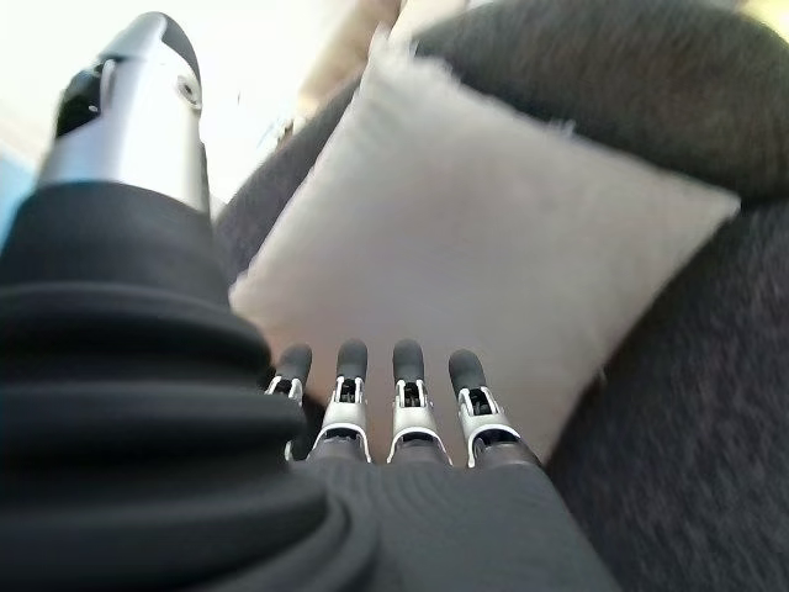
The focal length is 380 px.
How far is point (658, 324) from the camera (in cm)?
33.9
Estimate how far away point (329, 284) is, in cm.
37.4
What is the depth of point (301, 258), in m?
0.39
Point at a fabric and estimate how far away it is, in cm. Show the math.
Location: (486, 233)
Endpoints: (309, 180), (606, 357)
Size in pixels = √((606 − 309)² + (357 − 180)²) = 346 px
True size ≈ 33.1 cm
Distance = focal length × true size / size in pixels = 380 × 33.1 / 346 = 36.4 cm
